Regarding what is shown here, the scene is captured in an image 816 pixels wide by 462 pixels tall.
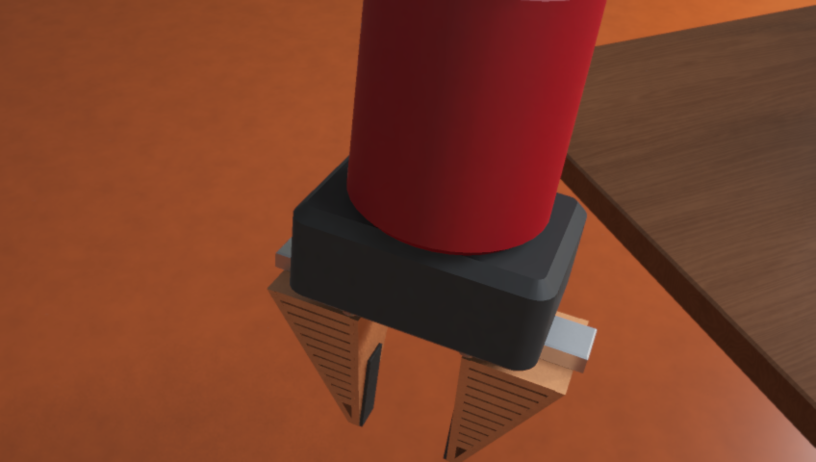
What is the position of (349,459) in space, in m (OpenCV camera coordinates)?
(-0.093, 0.365, 1.284)

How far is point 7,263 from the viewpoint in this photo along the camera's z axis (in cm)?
160.9

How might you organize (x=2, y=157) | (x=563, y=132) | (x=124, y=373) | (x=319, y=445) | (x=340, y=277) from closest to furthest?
1. (x=563, y=132)
2. (x=340, y=277)
3. (x=319, y=445)
4. (x=124, y=373)
5. (x=2, y=157)

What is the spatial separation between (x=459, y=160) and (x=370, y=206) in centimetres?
2.9

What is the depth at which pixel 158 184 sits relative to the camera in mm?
1822

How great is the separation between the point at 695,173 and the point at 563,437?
2.593ft

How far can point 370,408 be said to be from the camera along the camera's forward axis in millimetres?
268

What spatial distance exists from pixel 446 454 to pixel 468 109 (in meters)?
0.13

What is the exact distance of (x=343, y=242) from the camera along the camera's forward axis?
0.662 feet

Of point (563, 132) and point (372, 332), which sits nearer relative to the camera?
point (563, 132)

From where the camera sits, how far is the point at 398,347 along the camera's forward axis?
4.815 feet

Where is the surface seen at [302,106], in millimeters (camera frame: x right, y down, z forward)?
(-275, -325, 2097)

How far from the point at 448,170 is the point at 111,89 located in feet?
7.02

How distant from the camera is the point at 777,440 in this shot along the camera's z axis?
1336 millimetres

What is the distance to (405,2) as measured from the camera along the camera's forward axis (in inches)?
6.45

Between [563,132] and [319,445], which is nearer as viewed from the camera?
[563,132]

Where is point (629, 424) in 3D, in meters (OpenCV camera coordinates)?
(0.373, 0.326, 1.351)

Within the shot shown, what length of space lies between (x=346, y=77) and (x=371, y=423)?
1159 mm

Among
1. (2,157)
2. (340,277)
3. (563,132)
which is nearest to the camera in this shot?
(563,132)

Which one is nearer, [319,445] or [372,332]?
[372,332]

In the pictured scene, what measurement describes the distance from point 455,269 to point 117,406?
4.233 feet

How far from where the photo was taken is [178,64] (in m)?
2.25

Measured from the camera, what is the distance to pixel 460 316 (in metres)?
0.20
